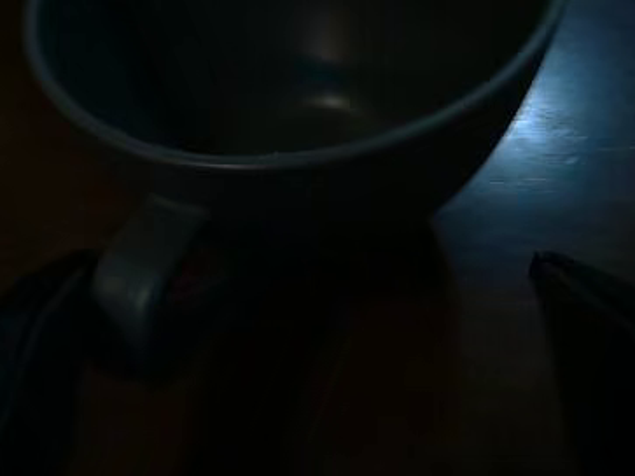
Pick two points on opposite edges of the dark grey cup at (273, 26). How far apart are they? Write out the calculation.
Real size ≈ 8.4 cm
Edges: (25, 32), (558, 20)
Apparent size = √((558 − 25)² + (32 − 20)²) = 533 px
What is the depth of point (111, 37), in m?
0.144
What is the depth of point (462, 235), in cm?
15.8
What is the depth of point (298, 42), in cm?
17.0
